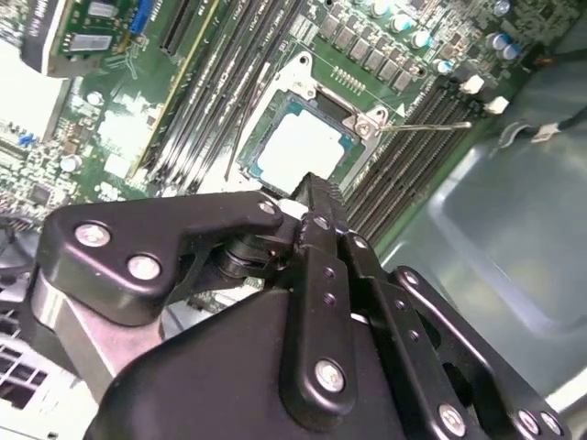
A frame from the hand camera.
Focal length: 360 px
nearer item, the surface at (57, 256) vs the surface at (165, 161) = the surface at (57, 256)
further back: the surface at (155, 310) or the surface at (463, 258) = the surface at (463, 258)
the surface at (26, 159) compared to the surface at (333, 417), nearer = the surface at (333, 417)
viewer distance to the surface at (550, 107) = 19.3 cm
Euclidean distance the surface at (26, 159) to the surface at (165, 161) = 9.0 cm
